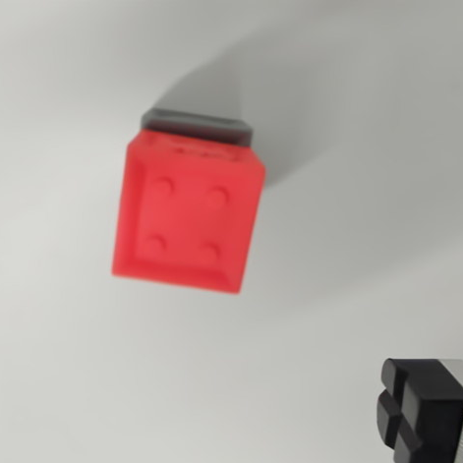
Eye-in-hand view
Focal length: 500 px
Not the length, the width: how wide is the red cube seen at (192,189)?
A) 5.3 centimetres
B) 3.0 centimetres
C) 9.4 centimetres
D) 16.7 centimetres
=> A)
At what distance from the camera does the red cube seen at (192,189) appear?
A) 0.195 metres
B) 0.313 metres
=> A)
